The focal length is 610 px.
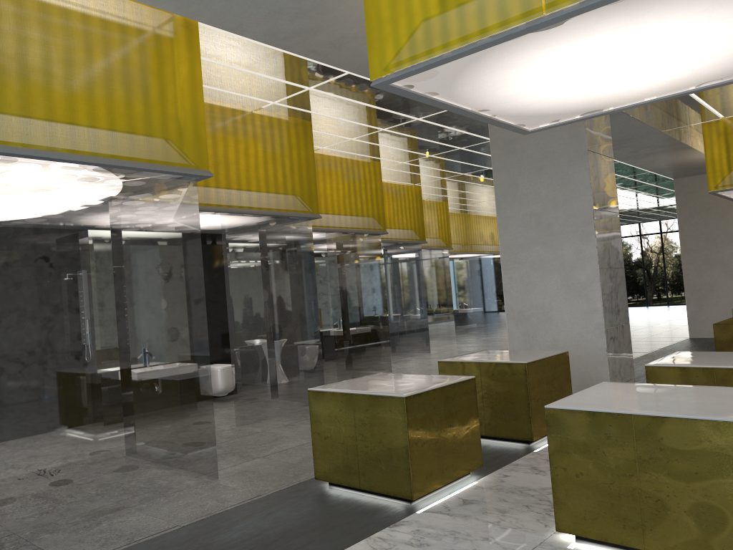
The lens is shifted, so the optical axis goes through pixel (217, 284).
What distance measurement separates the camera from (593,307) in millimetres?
10290

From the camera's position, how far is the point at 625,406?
4934mm

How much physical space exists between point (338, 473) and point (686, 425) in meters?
3.34

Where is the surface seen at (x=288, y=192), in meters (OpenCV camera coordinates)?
(1.40, -1.83, 12.14)

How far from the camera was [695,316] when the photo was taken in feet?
66.7

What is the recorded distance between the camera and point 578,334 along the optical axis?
10.5 metres

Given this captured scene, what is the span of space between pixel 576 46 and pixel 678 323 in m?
27.7

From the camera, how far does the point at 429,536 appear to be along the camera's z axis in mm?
5471

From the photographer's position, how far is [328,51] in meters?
7.90

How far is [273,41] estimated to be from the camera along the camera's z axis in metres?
7.47

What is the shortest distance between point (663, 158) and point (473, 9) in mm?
15735

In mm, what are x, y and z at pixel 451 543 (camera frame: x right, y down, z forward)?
(2015, 2245, 5300)

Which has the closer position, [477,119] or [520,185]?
[477,119]

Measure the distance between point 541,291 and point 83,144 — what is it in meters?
8.55

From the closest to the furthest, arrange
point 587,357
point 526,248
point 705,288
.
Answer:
point 587,357 < point 526,248 < point 705,288

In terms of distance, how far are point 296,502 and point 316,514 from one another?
44 centimetres

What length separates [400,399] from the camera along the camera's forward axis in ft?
20.4

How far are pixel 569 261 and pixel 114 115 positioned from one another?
26.9ft

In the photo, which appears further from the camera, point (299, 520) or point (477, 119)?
point (477, 119)

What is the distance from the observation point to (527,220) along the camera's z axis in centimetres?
1105

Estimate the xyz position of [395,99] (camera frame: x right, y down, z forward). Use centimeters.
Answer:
(342, -355, 1172)

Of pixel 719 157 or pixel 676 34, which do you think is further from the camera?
pixel 719 157

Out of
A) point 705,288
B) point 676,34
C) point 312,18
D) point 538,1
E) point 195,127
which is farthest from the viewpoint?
point 705,288
